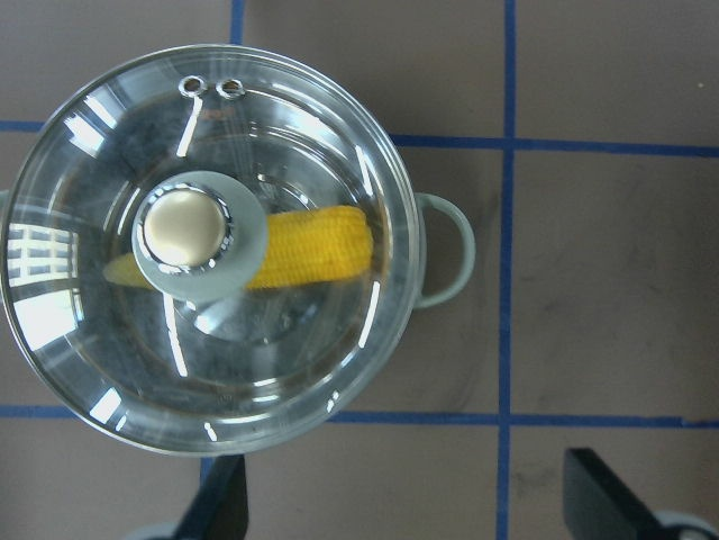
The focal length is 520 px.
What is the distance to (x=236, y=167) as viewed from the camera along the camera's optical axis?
36.7cm

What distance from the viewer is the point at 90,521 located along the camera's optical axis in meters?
0.410

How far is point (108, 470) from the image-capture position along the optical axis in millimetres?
413

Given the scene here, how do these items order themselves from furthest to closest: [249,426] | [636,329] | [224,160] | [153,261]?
[636,329], [224,160], [249,426], [153,261]

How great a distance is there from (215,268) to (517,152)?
296 mm

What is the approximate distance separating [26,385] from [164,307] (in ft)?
0.511

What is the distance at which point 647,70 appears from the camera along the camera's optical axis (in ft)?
1.501

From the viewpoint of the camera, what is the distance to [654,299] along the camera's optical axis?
0.442 m

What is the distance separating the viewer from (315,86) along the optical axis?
0.311 m

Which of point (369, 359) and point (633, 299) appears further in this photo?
point (633, 299)

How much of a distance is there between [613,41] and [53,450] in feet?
1.922

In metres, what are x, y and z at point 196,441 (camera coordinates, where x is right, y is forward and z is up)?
(-0.099, 0.301, -0.102)

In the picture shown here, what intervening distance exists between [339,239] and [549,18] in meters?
0.294

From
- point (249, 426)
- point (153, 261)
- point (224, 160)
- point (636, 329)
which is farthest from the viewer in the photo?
point (636, 329)

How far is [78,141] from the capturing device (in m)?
0.311

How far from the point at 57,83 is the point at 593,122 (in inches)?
18.12

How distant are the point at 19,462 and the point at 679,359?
54.8 centimetres

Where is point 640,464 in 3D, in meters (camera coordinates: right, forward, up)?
(0.228, 0.430, -0.164)

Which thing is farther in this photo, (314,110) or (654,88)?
(654,88)

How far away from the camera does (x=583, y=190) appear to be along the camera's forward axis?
447mm

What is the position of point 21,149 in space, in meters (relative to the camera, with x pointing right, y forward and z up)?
(-0.288, 0.431, 0.098)

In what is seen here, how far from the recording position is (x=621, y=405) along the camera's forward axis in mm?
433

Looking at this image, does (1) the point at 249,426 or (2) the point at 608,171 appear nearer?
(1) the point at 249,426
